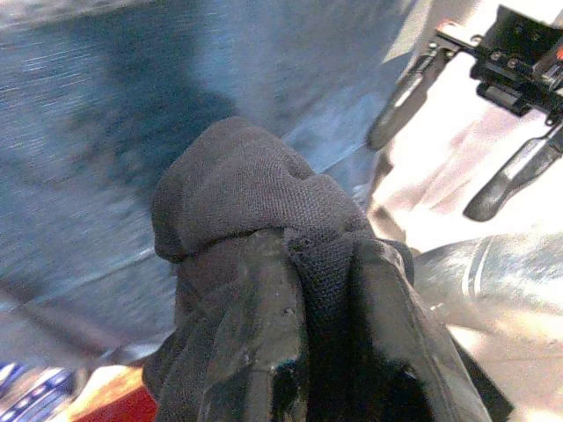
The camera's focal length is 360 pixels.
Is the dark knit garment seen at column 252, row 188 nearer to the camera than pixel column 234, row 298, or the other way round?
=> Between the dark knit garment seen at column 252, row 188 and pixel column 234, row 298, the nearer to the camera turns out to be pixel column 234, row 298.
